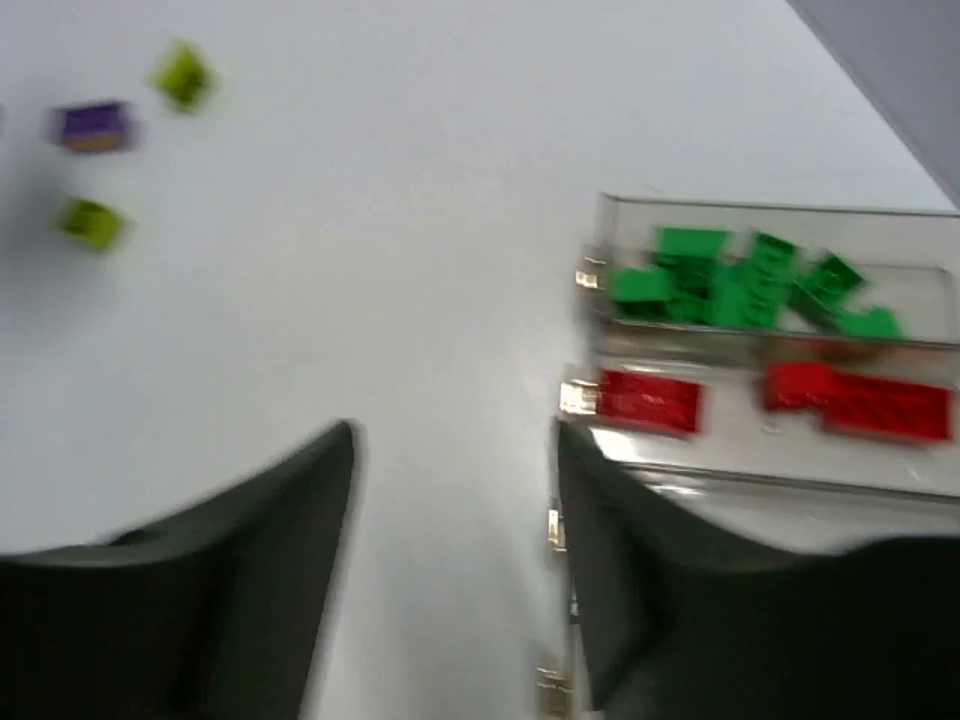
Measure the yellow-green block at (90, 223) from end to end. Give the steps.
True span ≈ 4.0 cm
Edges: (66, 211), (116, 236)
Span in pixels = √((116 - 66)² + (236 - 211)²) = 56 px
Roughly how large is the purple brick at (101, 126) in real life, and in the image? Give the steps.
True span ≈ 5.6 cm
Edges: (61, 133), (128, 123)
Span in pixels = √((128 - 61)² + (133 - 123)²) = 68 px
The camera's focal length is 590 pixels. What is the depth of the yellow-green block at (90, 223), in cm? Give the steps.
Depth = focal length · true span / span in pixels = 590 · 4.0 / 56 = 42.1 cm
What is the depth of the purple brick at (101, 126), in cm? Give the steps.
Depth = focal length · true span / span in pixels = 590 · 5.6 / 68 = 48.6 cm
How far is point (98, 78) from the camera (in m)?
0.518
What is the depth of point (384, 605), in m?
0.359
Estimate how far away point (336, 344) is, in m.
0.414
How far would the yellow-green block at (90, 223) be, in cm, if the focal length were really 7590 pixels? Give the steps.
Depth = focal length · true span / span in pixels = 7590 · 4.0 / 56 = 542.1 cm
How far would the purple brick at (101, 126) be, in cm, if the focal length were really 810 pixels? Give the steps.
Depth = focal length · true span / span in pixels = 810 · 5.6 / 68 = 66.7 cm
